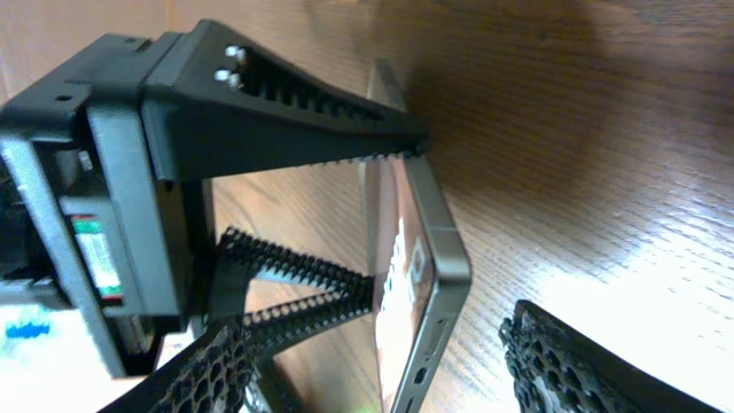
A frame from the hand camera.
How far the fingers are from the phone seen at (419,265)? [inches]
approx. 1.0 inches
